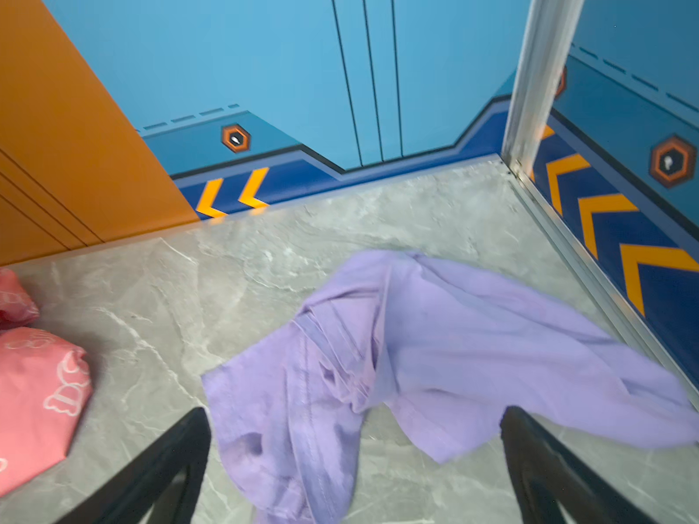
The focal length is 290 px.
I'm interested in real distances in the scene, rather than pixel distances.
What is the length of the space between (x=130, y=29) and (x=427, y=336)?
0.48m

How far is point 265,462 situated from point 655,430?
1.045 ft

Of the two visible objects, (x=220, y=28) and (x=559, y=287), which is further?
(x=220, y=28)

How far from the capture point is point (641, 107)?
0.952 ft

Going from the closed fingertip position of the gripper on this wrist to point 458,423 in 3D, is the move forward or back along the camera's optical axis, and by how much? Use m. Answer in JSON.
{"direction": "forward", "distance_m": 0.149}

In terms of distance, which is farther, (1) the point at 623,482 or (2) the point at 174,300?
(2) the point at 174,300

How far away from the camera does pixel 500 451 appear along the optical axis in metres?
0.26

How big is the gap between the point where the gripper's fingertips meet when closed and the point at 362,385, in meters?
0.15

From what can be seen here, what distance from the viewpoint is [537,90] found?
420 millimetres

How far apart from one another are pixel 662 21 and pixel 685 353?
302 mm

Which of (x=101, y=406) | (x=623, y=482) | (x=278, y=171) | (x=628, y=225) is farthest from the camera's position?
(x=278, y=171)

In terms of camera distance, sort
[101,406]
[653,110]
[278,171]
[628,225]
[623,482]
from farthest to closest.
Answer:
[278,171] > [101,406] > [628,225] > [653,110] > [623,482]

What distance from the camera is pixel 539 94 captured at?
0.42 meters

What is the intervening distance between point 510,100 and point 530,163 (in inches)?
4.15

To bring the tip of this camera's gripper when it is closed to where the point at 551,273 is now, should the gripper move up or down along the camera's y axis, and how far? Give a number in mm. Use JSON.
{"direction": "up", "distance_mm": 35}

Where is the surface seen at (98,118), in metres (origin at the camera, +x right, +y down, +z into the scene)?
(-0.364, -0.195, 0.428)

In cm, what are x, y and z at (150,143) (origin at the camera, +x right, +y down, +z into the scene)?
(-31.0, -17.4, 46.0)

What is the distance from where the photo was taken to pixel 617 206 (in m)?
0.34

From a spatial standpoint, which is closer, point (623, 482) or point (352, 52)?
point (623, 482)

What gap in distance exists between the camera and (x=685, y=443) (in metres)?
0.22

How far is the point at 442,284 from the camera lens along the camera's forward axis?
0.28 metres

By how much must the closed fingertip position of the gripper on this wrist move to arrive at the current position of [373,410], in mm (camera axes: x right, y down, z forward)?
(24, 93, 207)

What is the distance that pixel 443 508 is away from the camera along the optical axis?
0.24 m

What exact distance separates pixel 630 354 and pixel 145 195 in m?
0.69

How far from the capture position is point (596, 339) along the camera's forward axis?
25.9cm

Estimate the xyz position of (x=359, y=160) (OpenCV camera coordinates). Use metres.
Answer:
(0.019, -0.169, 0.514)

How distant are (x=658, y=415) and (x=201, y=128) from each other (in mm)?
602
